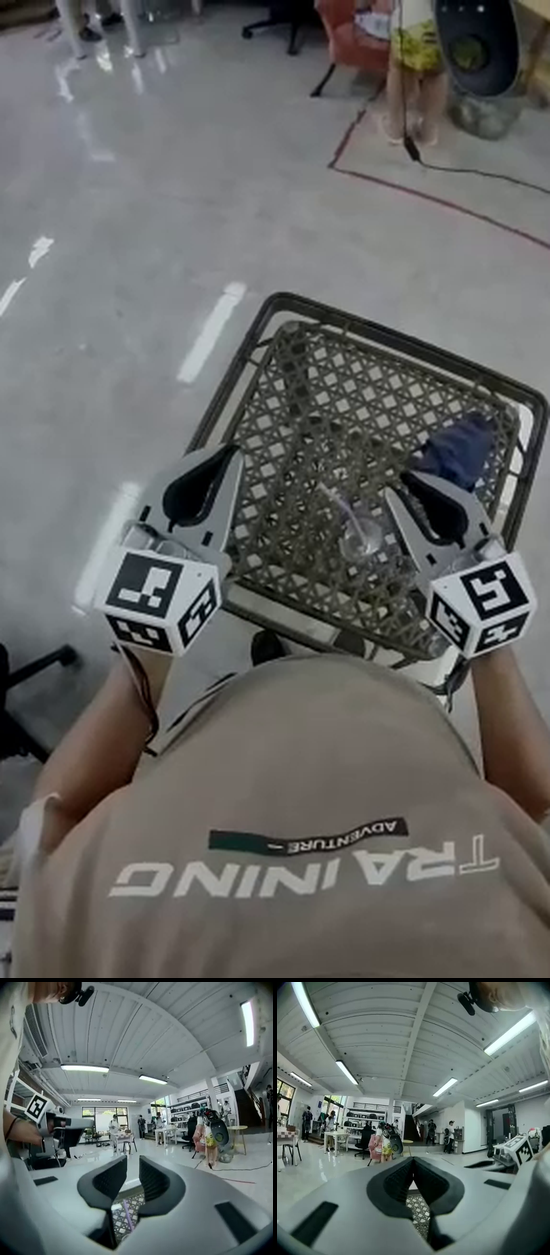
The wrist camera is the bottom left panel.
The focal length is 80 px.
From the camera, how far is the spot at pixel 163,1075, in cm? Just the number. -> 286.4
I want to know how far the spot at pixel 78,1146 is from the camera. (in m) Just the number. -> 3.947
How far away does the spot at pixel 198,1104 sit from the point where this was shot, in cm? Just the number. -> 278.7
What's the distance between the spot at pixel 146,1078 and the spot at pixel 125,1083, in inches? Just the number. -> 50.2
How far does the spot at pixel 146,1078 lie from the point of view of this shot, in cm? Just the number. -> 244.6
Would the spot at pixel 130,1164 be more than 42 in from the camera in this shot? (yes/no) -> Yes.
